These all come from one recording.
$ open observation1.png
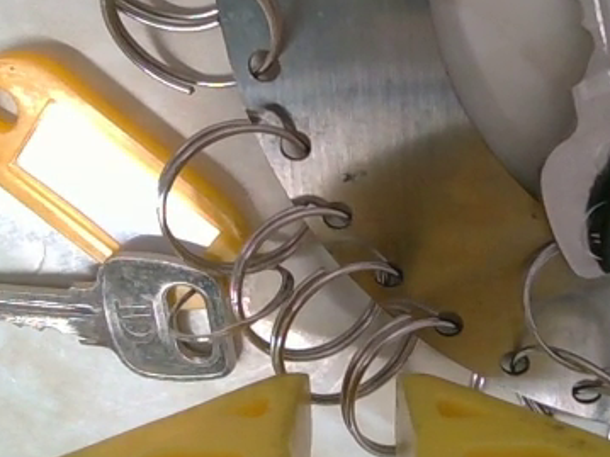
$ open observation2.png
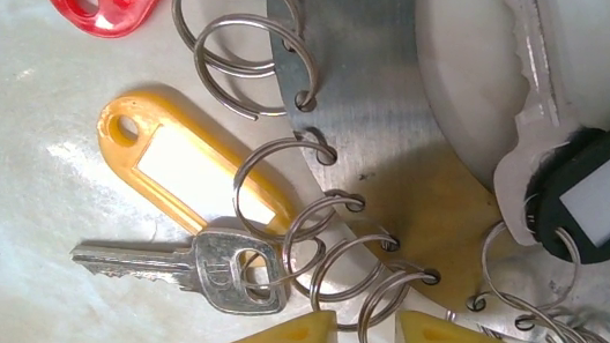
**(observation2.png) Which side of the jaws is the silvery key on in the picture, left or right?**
left

